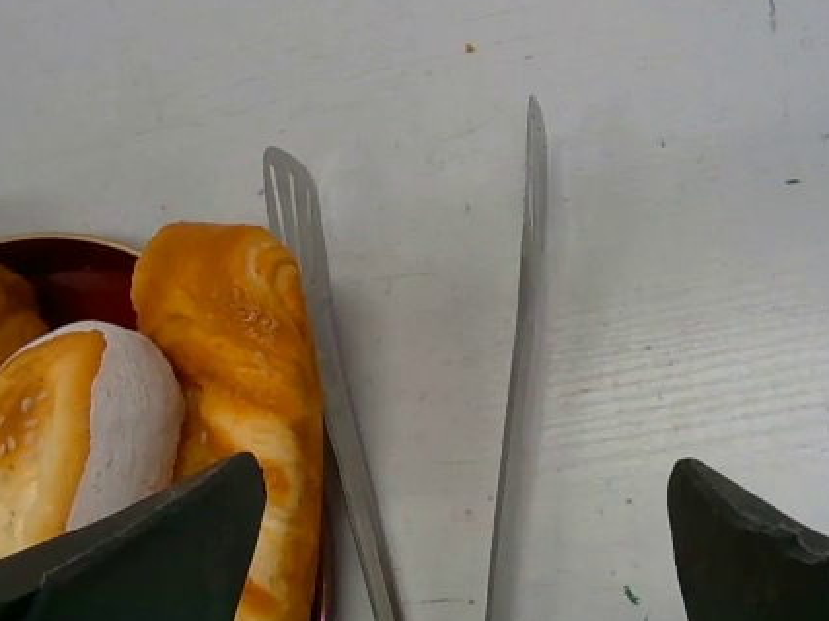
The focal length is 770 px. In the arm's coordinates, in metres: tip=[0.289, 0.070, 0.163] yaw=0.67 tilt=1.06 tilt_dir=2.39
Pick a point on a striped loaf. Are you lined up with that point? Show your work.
Striped loaf: at (57, 440)
Going straight down, the gripper lands at: (582, 495)
Error right in the picture: about -0.147 m
Error up in the picture: about 0.014 m
Picture right, in the arm's axes = (cos(yaw), sin(yaw)) = (cos(0.67), sin(0.67)) = (0.784, 0.621)
Picture up, in the arm's axes = (-sin(yaw), cos(yaw)) = (-0.621, 0.784)
Move = error right * picture right + error up * picture up = -0.147 * (0.784, 0.621) + 0.014 * (-0.621, 0.784) = (-0.124, -0.080) m
Target = tip + move = (0.289, 0.070) + (-0.124, -0.080) = (0.165, -0.010) m
Distance to move = sqrt((-0.124)^2 + (-0.080)^2) = 0.148 m
Lined up (within 0.02 m)? 0.148 >= 0.02, so no
